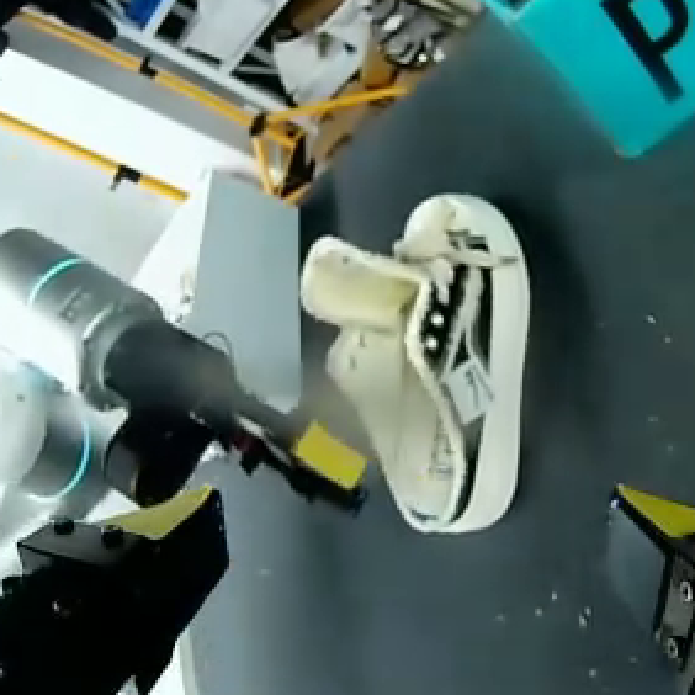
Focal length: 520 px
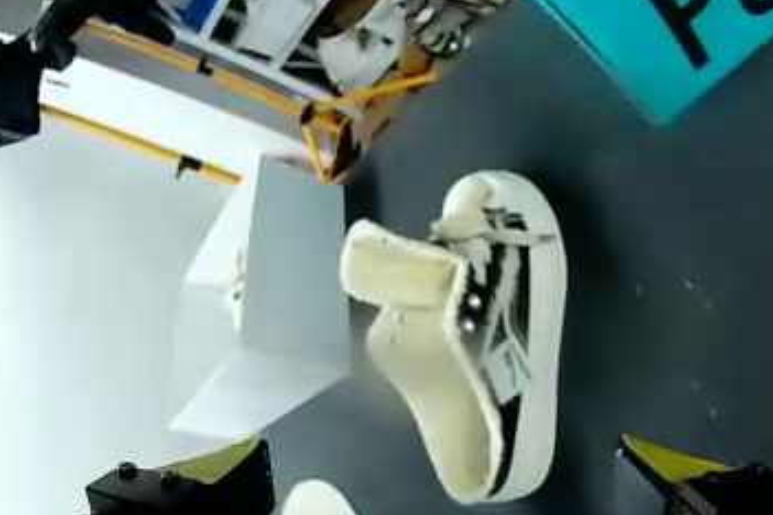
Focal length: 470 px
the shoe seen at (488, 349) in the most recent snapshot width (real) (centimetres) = 13.8
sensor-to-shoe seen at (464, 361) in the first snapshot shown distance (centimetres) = 34.1
